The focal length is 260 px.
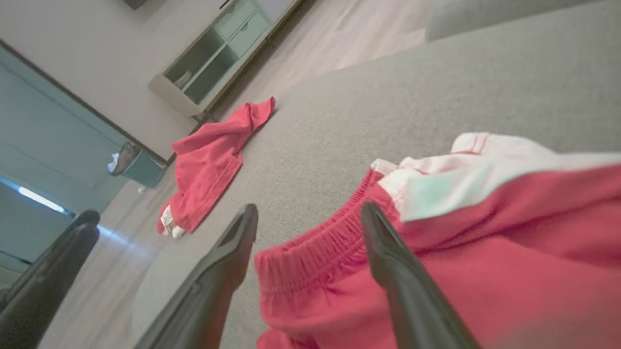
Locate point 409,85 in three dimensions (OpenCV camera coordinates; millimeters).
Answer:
(94, -84, 250)

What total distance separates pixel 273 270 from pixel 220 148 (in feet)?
1.022

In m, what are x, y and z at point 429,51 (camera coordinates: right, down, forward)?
(0.123, -0.127, 0.274)

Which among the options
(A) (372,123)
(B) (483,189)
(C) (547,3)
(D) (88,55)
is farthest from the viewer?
(D) (88,55)

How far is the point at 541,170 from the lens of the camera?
0.272 ft

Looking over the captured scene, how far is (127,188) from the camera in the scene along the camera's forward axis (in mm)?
2728

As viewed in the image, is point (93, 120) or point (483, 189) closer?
point (483, 189)

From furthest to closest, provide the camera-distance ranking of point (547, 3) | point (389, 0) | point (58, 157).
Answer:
point (58, 157)
point (389, 0)
point (547, 3)

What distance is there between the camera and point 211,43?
2.044 meters

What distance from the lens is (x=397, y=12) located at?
1.314 m

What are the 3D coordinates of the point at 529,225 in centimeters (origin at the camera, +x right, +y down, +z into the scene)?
(7.8, 1.8, 9.0)

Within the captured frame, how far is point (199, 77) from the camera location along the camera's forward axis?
2.050m

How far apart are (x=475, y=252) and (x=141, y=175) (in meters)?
2.400

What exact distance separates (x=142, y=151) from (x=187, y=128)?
404mm

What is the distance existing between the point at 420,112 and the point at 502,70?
6.2 cm

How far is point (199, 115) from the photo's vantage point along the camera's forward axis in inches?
88.22

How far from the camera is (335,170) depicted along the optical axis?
230mm

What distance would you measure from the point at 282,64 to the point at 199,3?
0.981 metres

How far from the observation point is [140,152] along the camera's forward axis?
202.0 cm

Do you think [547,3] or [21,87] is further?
[21,87]

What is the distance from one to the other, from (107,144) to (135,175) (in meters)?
0.588

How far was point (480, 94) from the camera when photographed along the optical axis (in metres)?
0.188

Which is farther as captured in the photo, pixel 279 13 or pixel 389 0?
pixel 279 13
